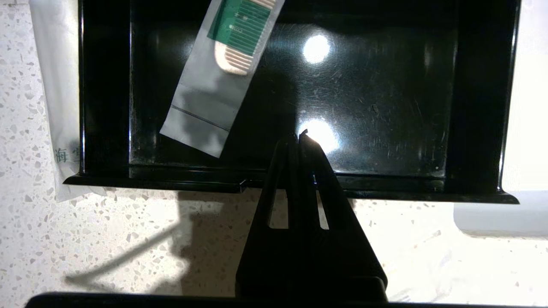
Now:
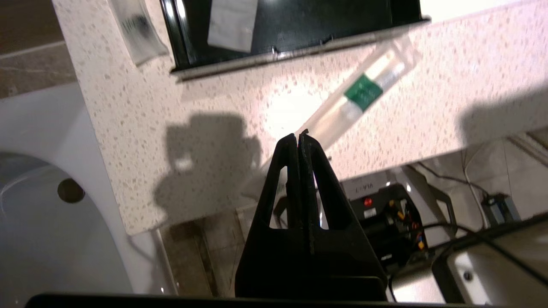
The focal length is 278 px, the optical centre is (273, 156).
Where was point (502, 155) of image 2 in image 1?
hidden
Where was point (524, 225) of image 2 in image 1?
out of view
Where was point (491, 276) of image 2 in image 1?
out of view
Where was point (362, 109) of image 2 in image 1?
out of view
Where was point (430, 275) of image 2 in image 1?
out of view
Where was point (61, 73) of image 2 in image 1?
hidden
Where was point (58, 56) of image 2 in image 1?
hidden
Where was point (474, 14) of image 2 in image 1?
out of view
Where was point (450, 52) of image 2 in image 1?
[508, 284]
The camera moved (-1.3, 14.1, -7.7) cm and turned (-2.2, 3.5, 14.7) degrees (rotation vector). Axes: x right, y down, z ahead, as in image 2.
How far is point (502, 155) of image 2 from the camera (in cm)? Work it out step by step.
In image 1: hidden, so can't triangulate
Depth by eye ≈ 117.4 cm
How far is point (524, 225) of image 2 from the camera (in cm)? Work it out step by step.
In image 1: out of view, so can't triangulate
Depth by eye ≈ 33.4 cm
